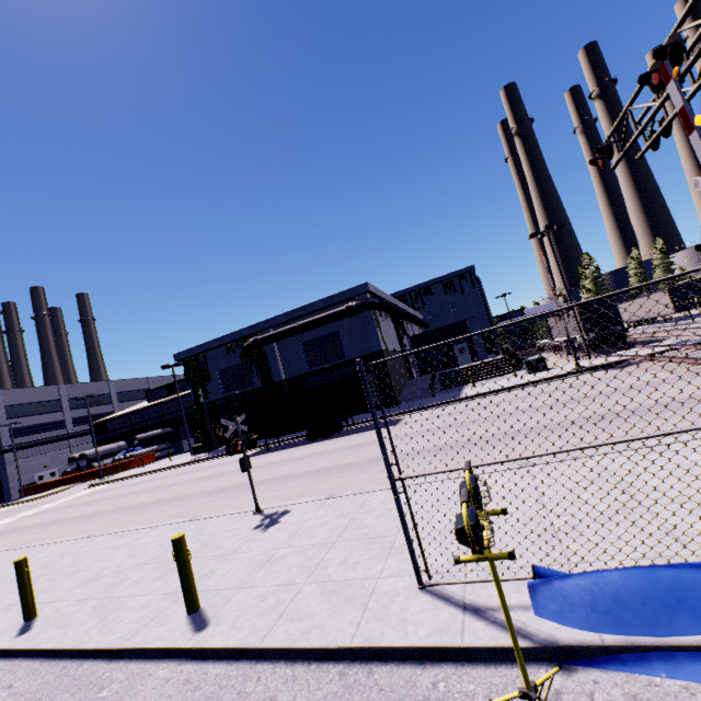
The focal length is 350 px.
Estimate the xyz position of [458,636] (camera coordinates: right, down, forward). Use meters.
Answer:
(1.12, 2.98, 3.64)

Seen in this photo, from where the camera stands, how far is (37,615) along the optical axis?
709 centimetres

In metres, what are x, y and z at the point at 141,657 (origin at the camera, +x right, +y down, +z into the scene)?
(-2.97, 4.38, 4.99)

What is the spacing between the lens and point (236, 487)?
51.1ft

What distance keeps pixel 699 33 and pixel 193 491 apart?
2382cm

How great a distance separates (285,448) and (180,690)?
20.4m

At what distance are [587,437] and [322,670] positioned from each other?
882 cm

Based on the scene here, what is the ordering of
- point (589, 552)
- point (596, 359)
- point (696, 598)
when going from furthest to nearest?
point (596, 359) → point (589, 552) → point (696, 598)

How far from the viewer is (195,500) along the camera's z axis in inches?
606

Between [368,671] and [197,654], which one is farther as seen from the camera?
[197,654]

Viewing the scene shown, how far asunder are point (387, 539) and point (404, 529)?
6.10ft

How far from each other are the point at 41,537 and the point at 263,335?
19762 millimetres

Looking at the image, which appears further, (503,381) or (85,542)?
(503,381)

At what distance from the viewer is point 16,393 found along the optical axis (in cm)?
5056

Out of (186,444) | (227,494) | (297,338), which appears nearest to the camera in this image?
(227,494)

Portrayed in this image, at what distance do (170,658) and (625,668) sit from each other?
5.37 meters

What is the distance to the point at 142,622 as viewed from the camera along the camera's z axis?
5.67m

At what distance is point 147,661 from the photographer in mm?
4898

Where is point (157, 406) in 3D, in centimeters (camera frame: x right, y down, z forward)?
(-2810, 820, 5094)

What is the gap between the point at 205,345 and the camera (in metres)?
35.0

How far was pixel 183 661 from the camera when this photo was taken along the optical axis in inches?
185

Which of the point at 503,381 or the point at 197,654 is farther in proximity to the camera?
the point at 503,381

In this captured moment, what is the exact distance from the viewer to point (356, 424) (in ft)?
84.4
